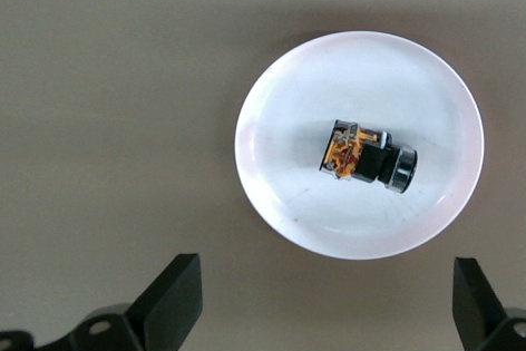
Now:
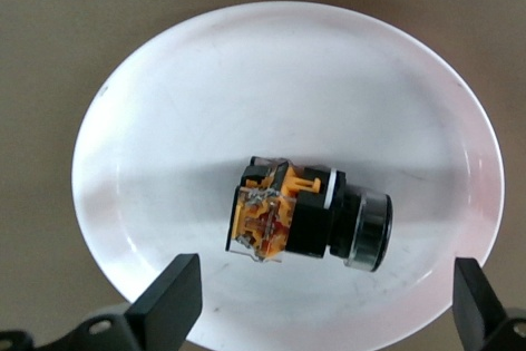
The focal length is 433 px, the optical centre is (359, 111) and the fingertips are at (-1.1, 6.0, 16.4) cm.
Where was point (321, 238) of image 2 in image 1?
[375, 169]
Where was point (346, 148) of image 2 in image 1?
[392, 120]
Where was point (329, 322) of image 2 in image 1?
[365, 236]
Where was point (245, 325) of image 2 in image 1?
[313, 231]
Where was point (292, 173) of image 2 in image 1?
[360, 130]
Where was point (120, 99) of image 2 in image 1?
[269, 80]
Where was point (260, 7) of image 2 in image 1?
[356, 33]
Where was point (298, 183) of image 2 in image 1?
[364, 135]
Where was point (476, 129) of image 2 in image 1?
[470, 117]
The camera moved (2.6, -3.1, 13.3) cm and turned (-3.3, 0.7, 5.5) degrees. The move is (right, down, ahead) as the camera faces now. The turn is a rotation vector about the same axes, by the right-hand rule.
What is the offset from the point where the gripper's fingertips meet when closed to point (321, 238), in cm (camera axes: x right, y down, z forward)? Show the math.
Same point in image 1: (375, 169)
Lens distortion: small
Corrected for the turn = (375, 169) rotated by (3.3, -0.7, -5.5) degrees = (374, 142)
Disparity in y = 142 - 238 = -96 px
Pixels from centre = 142 - 111 = 31 px
Depth = (focal length * move down - pixels from centre * move ahead) / disparity = (433 * (-3.1) - 31 * 13.3) / (-96) = (-1342.3 - 412.3) / (-96) = -1754.6 / (-96) = 18.3 cm
Right of the camera = (x - centre x) * depth / focal length = (321 - 359) * 18.3 / 433 = -1.6 cm
Down from the camera = (y - centre y) * depth / focal length = (238 - 111) * 18.3 / 433 = 5.4 cm
Offset = (right, down, depth) - fingertips = (-1.6, 5.4, 18.3) - (-1.1, 6.0, 16.4) = (-0.5, -0.6, 1.9) cm
Is that point where the fingertips would close? no
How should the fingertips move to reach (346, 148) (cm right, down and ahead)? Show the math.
Same point in image 1: (392, 120)
Lens distortion: small
Corrected for the turn = (392, 120) rotated by (3.3, -0.7, -5.5) degrees = (386, 92)
Disparity in y = 92 - 148 = -56 px
Pixels from centre = 92 - 111 = -19 px
Depth = (focal length * move down - pixels from centre * move ahead) / disparity = (433 * (-3.1) - (-19) * 13.3) / (-56) = (-1342.3 - (-252.7)) / (-56) = -1089.6 / (-56) = 19.5 cm
Right of the camera = (x - centre x) * depth / focal length = (346 - 359) * 19.5 / 433 = -0.6 cm
Down from the camera = (y - centre y) * depth / focal length = (148 - 111) * 19.5 / 433 = 1.7 cm
Offset = (right, down, depth) - fingertips = (-0.6, 1.7, 19.5) - (-1.1, 6.0, 16.4) = (0.5, -4.3, 3.1) cm
Is that point where the fingertips would close? no
